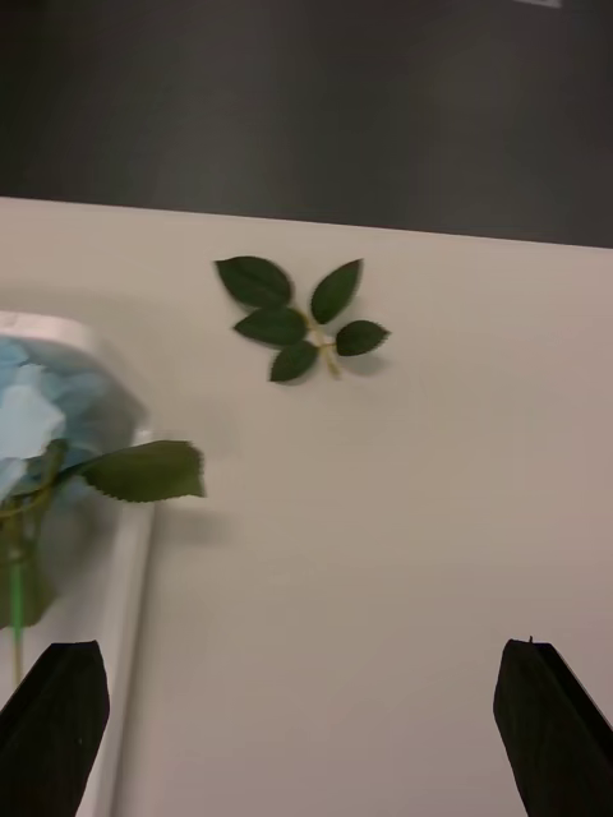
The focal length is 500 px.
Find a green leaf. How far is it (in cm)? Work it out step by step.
Position in the image: (328, 299)
Opposite edges: (313, 313), (362, 265)
Size in the image = √((362 − 313)² + (313 − 265)²) = 69 px
Actual size ≈ 6.1 cm
Depth = focal length × actual size / size in the image = 500 × 6.1 / 69 = 44.2 cm
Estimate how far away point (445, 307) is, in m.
0.446
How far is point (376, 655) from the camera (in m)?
0.339
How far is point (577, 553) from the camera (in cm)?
38.5
